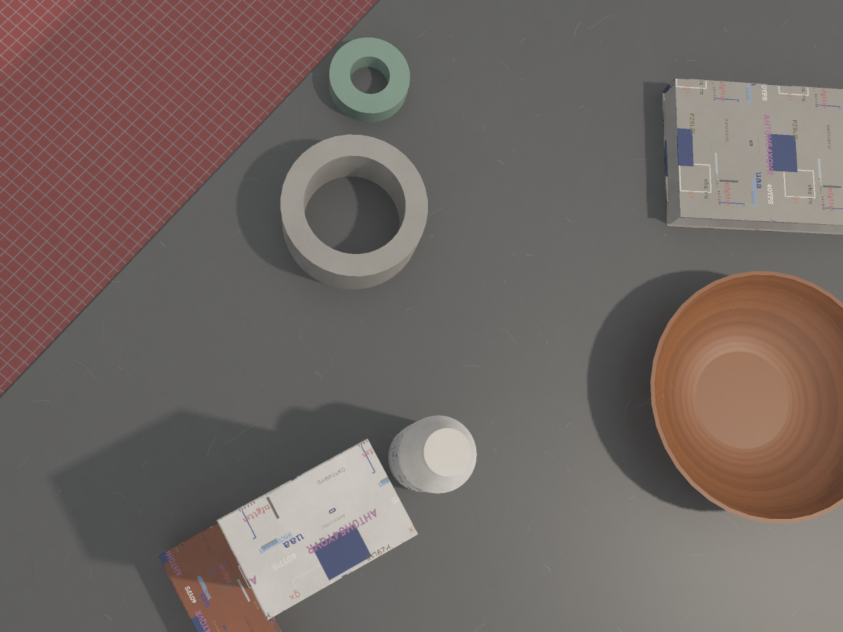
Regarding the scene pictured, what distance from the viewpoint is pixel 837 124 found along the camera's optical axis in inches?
30.10

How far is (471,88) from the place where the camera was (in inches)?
29.94

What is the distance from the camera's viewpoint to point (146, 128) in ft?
5.257

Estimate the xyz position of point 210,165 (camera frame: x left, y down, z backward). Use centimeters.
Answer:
(36.9, -26.4, -160.5)

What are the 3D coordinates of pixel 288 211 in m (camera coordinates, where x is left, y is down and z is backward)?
(0.098, -0.077, -0.674)

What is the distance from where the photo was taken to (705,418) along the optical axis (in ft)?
2.398

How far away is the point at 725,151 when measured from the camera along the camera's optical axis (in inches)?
29.43

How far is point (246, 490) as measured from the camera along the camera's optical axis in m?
0.682

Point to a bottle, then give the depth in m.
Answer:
(433, 455), 0.572 m

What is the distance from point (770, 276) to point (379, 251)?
30.2 cm

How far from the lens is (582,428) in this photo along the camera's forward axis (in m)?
0.721

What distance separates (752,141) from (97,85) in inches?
48.19

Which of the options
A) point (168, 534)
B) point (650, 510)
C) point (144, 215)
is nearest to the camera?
point (168, 534)

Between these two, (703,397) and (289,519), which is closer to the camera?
(289,519)

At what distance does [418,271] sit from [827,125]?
36.3 cm

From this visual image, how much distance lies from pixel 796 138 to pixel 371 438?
427 mm

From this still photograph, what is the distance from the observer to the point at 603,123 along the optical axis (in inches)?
30.29

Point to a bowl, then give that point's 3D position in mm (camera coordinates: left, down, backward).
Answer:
[755, 395], at (-269, 64, -739)

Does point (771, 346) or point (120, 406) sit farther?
point (771, 346)
